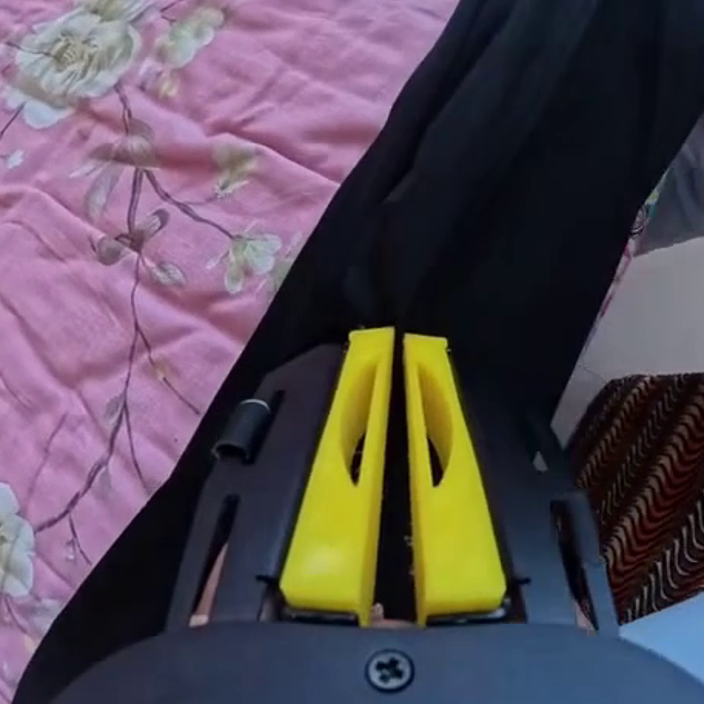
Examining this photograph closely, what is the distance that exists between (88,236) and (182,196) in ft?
0.23

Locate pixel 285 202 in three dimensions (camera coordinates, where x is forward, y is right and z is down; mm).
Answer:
(215, -35, -76)

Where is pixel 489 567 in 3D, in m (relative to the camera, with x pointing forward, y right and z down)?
(0.064, 0.022, 0.036)

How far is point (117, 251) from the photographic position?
0.23 metres

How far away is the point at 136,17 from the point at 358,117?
0.717 feet

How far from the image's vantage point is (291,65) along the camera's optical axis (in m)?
0.22

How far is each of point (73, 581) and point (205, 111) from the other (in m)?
0.29

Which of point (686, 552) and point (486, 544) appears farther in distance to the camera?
point (686, 552)

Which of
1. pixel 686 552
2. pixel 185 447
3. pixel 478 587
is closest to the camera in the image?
pixel 478 587

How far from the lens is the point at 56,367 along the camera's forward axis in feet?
0.75

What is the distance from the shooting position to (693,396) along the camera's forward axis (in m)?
0.36

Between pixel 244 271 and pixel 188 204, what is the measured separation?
0.184 ft

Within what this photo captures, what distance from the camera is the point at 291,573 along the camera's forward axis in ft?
0.22

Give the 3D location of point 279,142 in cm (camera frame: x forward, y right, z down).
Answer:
(21.9, -4.2, -11.3)

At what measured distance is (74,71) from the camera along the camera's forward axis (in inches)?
10.21

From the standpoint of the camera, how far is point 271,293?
8.28 inches

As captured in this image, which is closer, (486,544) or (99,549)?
(486,544)

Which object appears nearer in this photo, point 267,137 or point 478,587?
point 478,587

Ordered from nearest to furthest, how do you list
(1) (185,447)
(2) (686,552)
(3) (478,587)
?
(3) (478,587) < (1) (185,447) < (2) (686,552)

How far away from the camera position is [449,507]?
0.243ft

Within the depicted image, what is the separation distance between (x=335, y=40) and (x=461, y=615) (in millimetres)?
277

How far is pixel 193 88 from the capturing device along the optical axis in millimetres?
232
